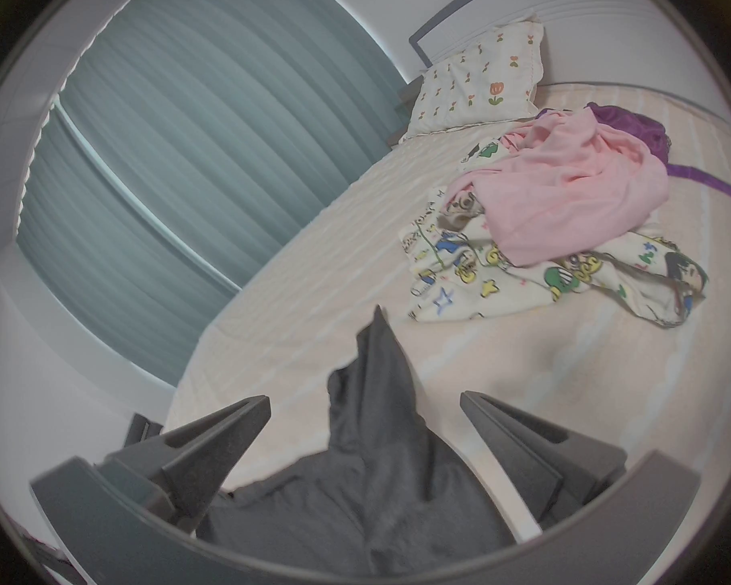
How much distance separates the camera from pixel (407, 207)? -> 16.5 inches
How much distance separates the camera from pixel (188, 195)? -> 37.9 inches
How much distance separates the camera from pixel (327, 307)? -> 14.2 inches
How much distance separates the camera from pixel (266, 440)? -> 9.4 inches
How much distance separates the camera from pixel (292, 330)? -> 15.3 inches
